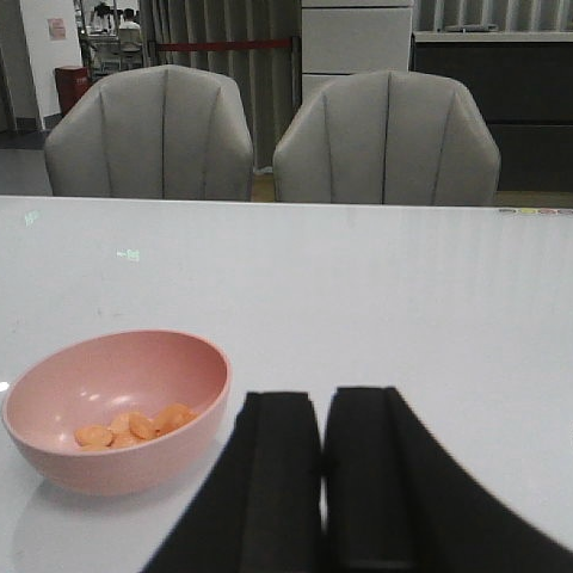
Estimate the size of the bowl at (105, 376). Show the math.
Physical size ~ 12.6 cm
Opposite edges: (22, 454), (229, 365)
Size in the image = sqrt((229 - 22)**2 + (454 - 365)**2) = 225 px
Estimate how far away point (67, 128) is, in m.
1.347
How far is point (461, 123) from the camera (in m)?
1.236
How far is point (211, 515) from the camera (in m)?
0.080
